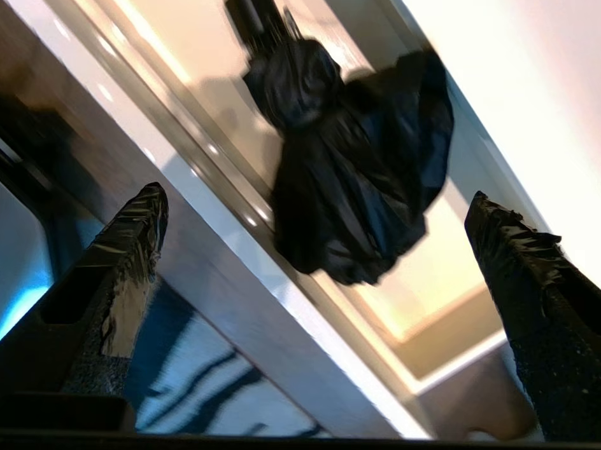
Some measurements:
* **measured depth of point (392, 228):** 31.8 centimetres.
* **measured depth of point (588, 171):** 28.2 centimetres.
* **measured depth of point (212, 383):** 81.2 centimetres.
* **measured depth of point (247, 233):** 29.6 centimetres.
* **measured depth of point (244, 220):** 30.4 centimetres.
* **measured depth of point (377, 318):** 42.6 centimetres.
